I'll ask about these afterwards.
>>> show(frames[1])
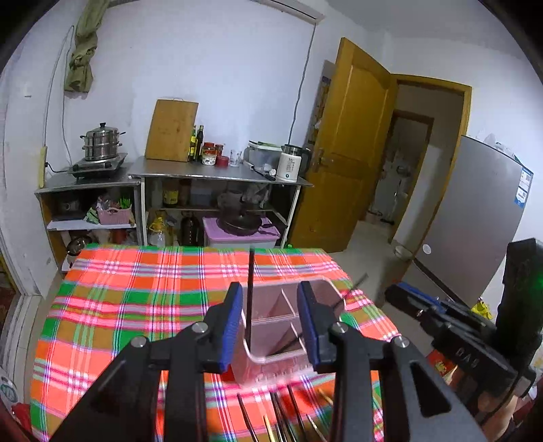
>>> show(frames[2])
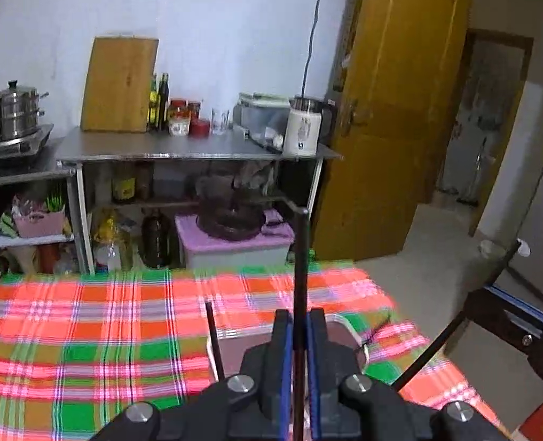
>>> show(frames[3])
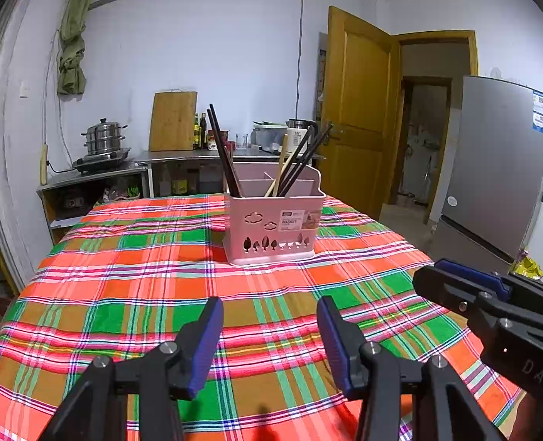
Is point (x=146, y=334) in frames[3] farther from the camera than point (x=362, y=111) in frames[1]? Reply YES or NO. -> NO
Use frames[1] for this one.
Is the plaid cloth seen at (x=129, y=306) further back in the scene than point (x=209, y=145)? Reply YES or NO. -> NO
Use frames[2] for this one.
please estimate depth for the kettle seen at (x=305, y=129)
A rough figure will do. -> 4 ft
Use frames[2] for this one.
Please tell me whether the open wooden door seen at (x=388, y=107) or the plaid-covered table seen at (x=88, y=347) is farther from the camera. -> The open wooden door
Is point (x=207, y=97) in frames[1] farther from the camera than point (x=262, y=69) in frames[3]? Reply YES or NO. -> NO
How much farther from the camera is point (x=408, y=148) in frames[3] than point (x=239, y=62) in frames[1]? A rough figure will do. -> 7 ft
